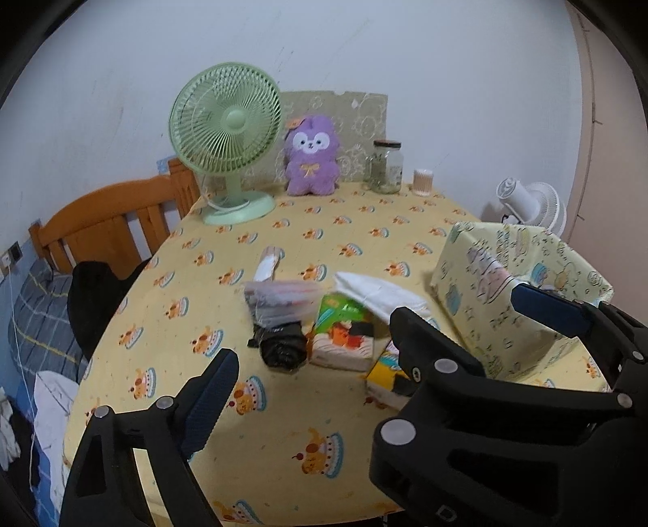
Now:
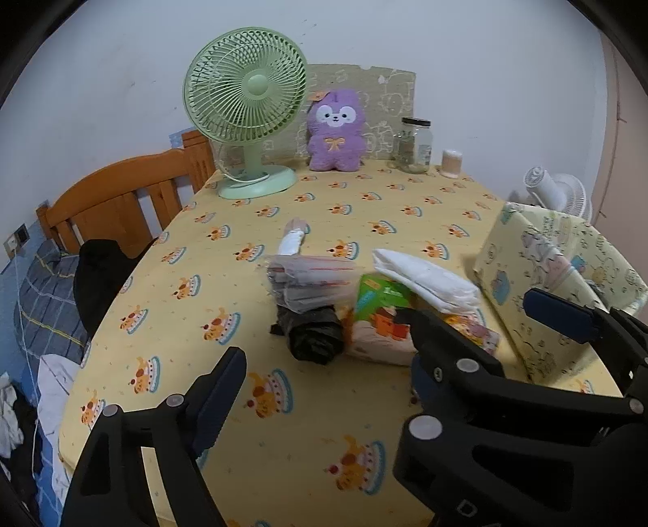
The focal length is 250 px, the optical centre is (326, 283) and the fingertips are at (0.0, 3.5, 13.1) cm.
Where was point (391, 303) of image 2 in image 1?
[348, 317]
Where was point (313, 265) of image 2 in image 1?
[280, 289]
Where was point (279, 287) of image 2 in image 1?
[252, 307]
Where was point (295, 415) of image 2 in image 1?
[267, 413]
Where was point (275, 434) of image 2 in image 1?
[252, 428]
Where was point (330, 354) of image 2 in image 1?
[294, 362]
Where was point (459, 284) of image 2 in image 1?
[408, 299]
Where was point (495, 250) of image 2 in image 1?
[447, 266]
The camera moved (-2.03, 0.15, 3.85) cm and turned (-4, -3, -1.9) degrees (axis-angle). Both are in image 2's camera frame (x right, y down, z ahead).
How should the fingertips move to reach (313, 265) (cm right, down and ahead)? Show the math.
Match in image 1: (280, 289)
Lens distortion: small
With the camera's turn undone = (280, 289) rotated by (4, 3, 1.9) degrees = (293, 270)
Parallax in x = 293 - 313 = -20 px
Pixels from centre = 293 - 326 = -33 px
Depth = (focal length * move right - pixels from centre * move ahead) / parallax = (250 * (-2.03) - (-33) * 3.85) / (-20) = (-507.5 - (-127.05)) / (-20) = -380.45 / (-20) = 19.0 cm
Right of the camera = (x - centre x) * depth / focal length = (313 - 326) * 19.0 / 250 = -1.0 cm
Down from the camera = (y - centre y) * depth / focal length = (265 - 283) * 19.0 / 250 = -1.4 cm
Offset = (right, down, depth) - fingertips = (-1.0, -1.4, 19.0) - (0.0, 3.5, 13.1) = (-1.0, -4.9, 5.9) cm
Is that point where the fingertips would close? no
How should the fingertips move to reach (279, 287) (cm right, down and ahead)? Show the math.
Match in image 1: (252, 307)
Lens distortion: too large to triangulate
Depth by eye ≈ 18.9 cm
Right of the camera = (x - centre x) * depth / focal length = (279 - 326) * 18.9 / 250 = -3.6 cm
Down from the camera = (y - centre y) * depth / focal length = (287 - 283) * 18.9 / 250 = 0.3 cm
Offset = (right, down, depth) - fingertips = (-3.6, 0.3, 18.9) - (0.0, 3.5, 13.1) = (-3.6, -3.2, 5.8) cm
Is that point where the fingertips would close? no
